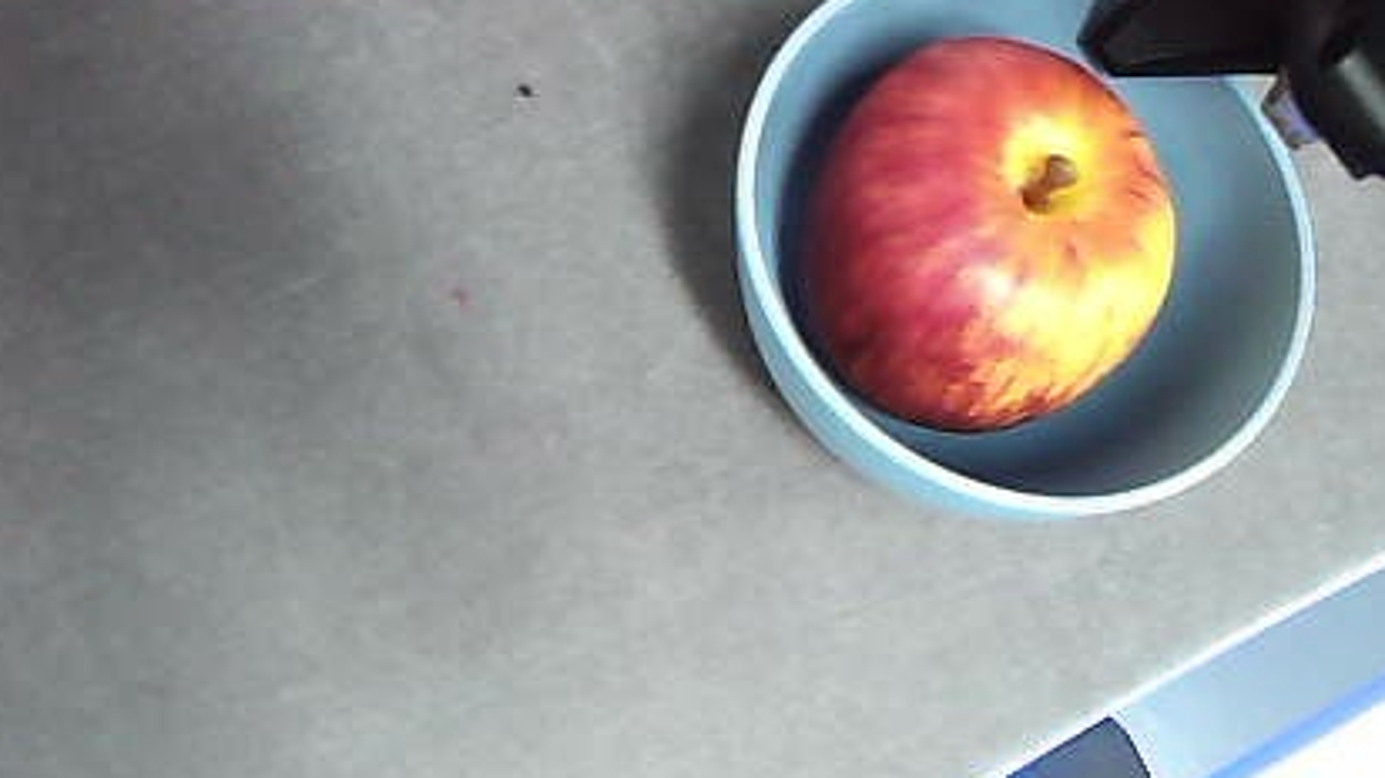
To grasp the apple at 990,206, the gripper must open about 71 mm.
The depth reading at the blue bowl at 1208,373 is 314 mm.
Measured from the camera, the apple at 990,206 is 285 mm away.
